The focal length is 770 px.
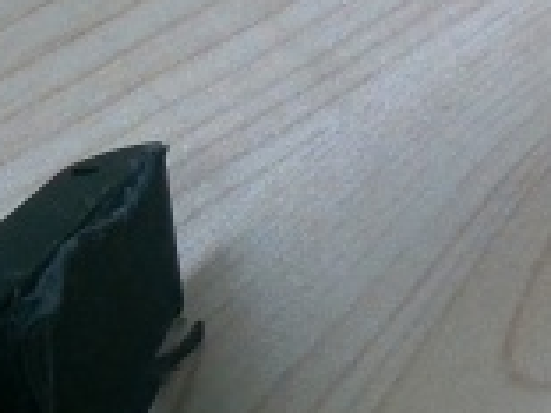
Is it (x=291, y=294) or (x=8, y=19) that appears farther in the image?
(x=8, y=19)

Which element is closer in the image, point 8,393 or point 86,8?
point 8,393

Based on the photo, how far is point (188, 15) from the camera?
126 millimetres

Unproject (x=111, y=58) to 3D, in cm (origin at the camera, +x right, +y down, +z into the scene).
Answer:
(-2.4, -2.3, 12.4)

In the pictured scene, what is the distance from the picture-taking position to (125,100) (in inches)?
4.74

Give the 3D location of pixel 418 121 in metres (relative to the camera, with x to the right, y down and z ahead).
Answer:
(0.021, -0.012, 0.111)

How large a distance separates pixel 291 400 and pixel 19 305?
4.2 cm

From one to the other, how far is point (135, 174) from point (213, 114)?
34 millimetres

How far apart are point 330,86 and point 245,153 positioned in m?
0.016

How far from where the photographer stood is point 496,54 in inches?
4.49

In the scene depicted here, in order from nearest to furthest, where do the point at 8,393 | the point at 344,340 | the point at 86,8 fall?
the point at 8,393
the point at 344,340
the point at 86,8

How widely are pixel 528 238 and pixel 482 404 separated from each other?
2.4cm

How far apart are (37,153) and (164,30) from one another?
27 mm

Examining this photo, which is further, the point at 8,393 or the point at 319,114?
the point at 319,114

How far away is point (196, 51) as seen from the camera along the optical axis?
12.3cm

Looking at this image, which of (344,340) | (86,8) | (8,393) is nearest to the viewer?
(8,393)

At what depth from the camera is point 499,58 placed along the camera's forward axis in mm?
114

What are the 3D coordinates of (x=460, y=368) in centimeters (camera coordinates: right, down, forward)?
(2.4, 2.1, 9.5)

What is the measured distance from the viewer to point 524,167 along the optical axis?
0.105 meters

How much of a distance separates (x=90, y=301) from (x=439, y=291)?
46 mm

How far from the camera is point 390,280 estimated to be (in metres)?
0.102

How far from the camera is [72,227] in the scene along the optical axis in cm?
7.4

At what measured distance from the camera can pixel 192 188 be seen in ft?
0.369
